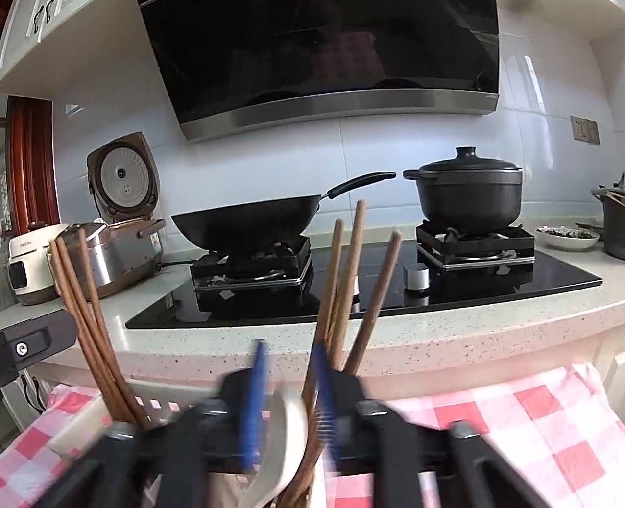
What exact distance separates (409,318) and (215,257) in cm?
37.8

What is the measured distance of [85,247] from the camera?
16.4cm

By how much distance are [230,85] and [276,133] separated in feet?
0.686

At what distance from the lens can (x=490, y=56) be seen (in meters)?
0.580

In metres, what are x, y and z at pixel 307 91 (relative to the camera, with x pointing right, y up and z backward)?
(-0.006, 0.418, -0.697)

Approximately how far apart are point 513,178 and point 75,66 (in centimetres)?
154.8

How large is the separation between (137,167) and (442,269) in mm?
856

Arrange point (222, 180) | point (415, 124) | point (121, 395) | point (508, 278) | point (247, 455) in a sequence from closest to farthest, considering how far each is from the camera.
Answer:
1. point (247, 455)
2. point (121, 395)
3. point (508, 278)
4. point (415, 124)
5. point (222, 180)

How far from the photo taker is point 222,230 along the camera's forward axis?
1.669ft

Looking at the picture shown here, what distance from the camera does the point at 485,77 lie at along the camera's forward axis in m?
0.625

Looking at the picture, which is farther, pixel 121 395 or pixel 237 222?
pixel 237 222

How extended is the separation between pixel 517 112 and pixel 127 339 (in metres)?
1.201

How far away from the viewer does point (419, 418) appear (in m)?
0.294

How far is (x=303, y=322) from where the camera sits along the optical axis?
37.9 cm

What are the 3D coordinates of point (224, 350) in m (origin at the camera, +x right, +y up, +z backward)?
(-0.100, -0.110, -0.322)

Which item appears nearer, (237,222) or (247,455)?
(247,455)

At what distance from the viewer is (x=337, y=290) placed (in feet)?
0.499

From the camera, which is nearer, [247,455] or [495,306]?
[247,455]

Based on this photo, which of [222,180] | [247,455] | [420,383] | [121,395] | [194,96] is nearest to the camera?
[247,455]

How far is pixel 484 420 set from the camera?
0.263 metres

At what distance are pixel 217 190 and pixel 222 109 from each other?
26.3 cm

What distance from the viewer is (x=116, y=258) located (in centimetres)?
62.4

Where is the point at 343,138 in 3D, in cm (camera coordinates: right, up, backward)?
(9.4, 33.4, -83.1)
